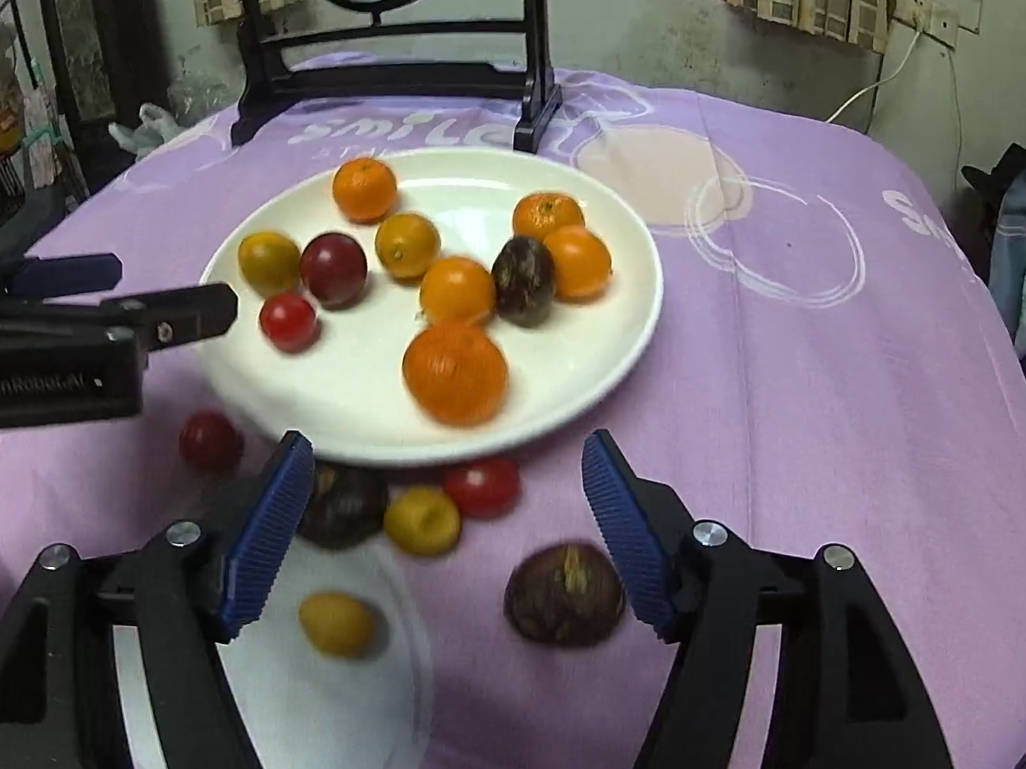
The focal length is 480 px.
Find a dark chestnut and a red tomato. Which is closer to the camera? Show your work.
Dark chestnut: at (565, 594), depth ≈ 13.7 cm
Red tomato: at (483, 489), depth ≈ 17.1 cm
Depths: 13.7 < 17.1
Closer to the camera: dark chestnut
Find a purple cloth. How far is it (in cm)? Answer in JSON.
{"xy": [826, 382], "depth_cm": 19.3}
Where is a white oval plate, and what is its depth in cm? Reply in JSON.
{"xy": [340, 393], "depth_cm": 22.3}
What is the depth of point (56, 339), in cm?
7.9
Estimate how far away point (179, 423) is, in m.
0.224
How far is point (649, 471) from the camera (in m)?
0.186
